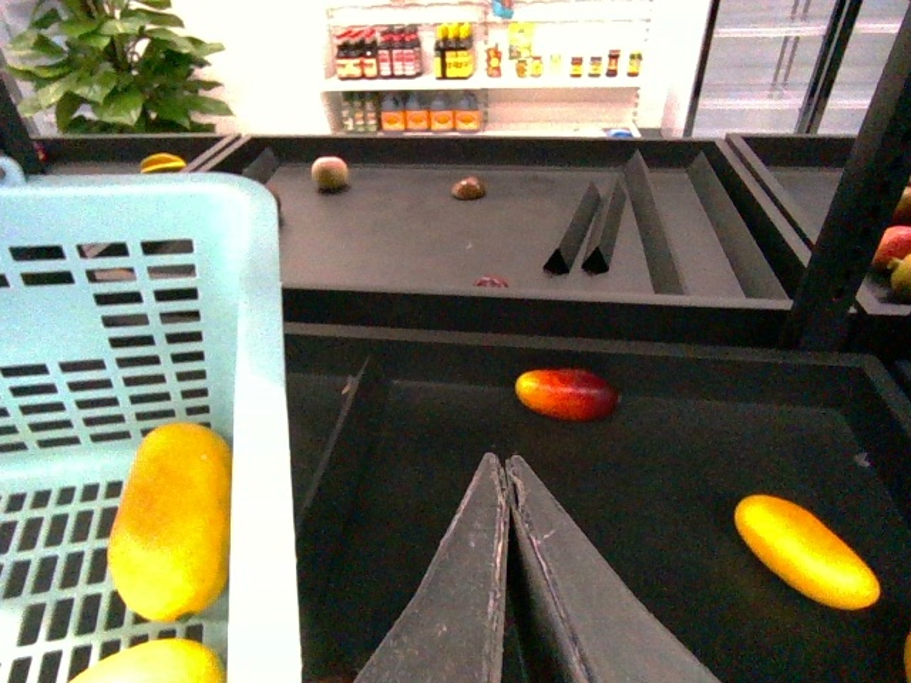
the long pale yellow mango at pixel (807, 549) camera range: 19.8 inches
object width the red-blushed mango at pixel (567, 392): 2.5 inches
approx. length of the red-blushed mango at pixel (567, 392): 4.9 inches
estimated width of the long pale yellow mango at pixel (807, 549): 2.5 inches
